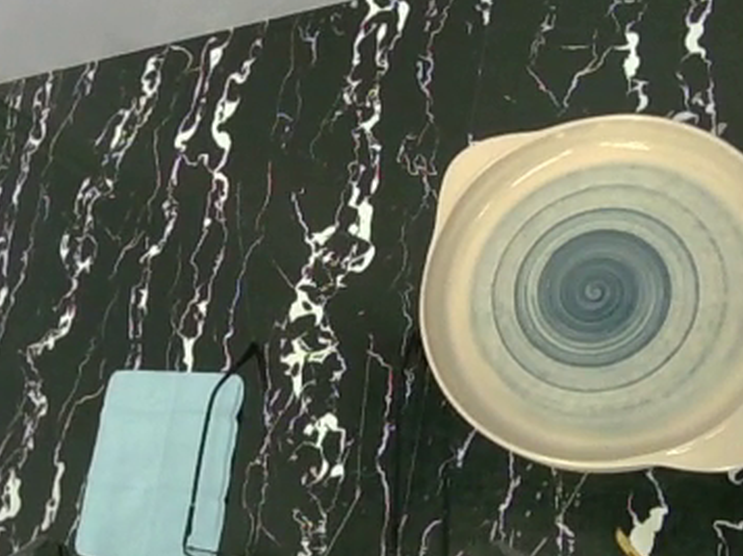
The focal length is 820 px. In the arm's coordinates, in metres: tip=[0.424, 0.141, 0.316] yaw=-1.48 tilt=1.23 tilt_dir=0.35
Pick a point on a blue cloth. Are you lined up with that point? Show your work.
Blue cloth: at (140, 475)
Going straight down, the gripper lands at: (629, 447)
Offset right in the picture ≈ 0.019 m (measured parallel to the ground, though from here the point appears left of the landing spot)
Offset up in the picture ≈ -0.019 m
Picture right, in the arm's axes = (cos(yaw), sin(yaw)) = (cos(-1.48), sin(-1.48)) = (0.091, -0.996)
Picture up, in the arm's axes = (-sin(yaw), cos(yaw)) = (0.996, 0.091)
Move = offset right · picture right + offset up · picture up = 0.019 · (0.091, -0.996) + (-0.019) · (0.996, 0.091) = (-0.017, -0.021) m
Goal = tip + move = (0.424, 0.141) + (-0.017, -0.021) = (0.407, 0.120) m
Length of the move = √((-0.017)² + (-0.021)²) = 0.027 m
Lined up (within 0.02 m)? 0.027 ≥ 0.02, so no
